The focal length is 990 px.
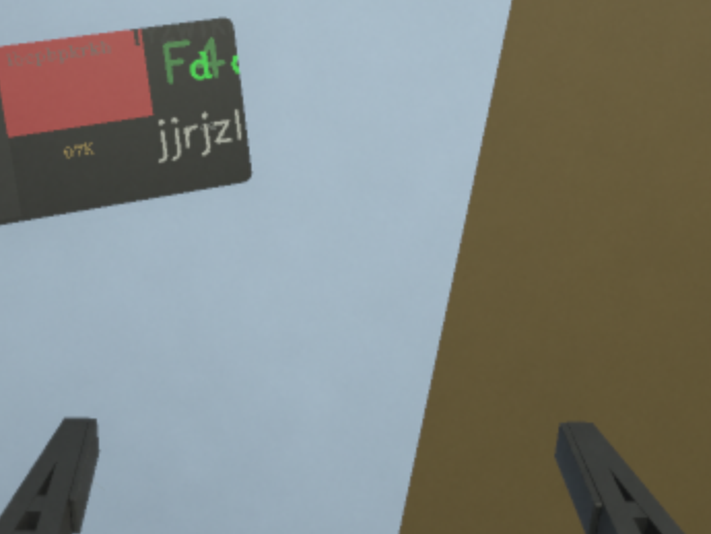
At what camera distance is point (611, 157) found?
14.81 inches

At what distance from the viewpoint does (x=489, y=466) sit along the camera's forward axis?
1.262ft

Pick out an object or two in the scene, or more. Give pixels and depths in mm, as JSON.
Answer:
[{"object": "card", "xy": [106, 118], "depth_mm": 300}]

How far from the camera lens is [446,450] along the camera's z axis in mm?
376

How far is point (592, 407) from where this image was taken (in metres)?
0.397

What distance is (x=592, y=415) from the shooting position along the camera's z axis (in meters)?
0.398

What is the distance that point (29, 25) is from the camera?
286 mm

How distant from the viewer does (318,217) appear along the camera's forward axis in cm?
33.6
